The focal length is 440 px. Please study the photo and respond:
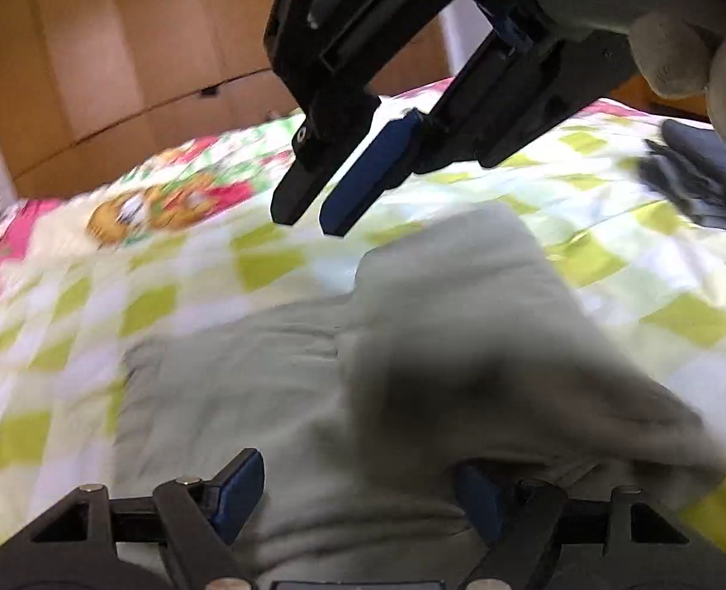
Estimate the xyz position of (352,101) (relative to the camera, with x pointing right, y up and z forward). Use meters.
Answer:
(-0.002, 0.049, 0.106)

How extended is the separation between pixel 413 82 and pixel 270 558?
127.10 inches

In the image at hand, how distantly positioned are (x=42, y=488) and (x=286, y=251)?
0.882 ft

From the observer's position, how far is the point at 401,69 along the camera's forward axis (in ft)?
9.272

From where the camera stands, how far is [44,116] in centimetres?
169.9

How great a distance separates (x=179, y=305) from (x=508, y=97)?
0.294 meters

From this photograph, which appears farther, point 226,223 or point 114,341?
point 226,223

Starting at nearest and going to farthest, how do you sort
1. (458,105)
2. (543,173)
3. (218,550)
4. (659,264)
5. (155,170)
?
(218,550)
(458,105)
(659,264)
(543,173)
(155,170)

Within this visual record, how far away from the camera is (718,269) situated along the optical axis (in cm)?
25.3

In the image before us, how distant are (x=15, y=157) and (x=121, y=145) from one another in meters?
0.615

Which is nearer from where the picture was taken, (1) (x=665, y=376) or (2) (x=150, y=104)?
(1) (x=665, y=376)

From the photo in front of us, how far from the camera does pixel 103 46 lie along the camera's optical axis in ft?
5.518

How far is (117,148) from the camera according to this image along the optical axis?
1.940 meters

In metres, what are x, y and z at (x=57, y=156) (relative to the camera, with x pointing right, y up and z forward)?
(-1.551, 0.774, 1.816)

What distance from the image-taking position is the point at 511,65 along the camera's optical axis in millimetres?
104

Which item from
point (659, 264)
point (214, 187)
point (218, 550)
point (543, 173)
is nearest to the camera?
point (218, 550)

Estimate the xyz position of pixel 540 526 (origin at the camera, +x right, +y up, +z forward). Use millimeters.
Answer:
(34, -43, 71)

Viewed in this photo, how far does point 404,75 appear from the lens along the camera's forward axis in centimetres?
285.3

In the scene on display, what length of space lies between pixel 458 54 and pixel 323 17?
3.382 metres

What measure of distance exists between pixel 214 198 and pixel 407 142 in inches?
22.80

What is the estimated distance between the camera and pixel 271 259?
1.222 ft

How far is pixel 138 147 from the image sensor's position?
1.983 m

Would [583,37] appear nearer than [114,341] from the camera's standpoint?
Yes
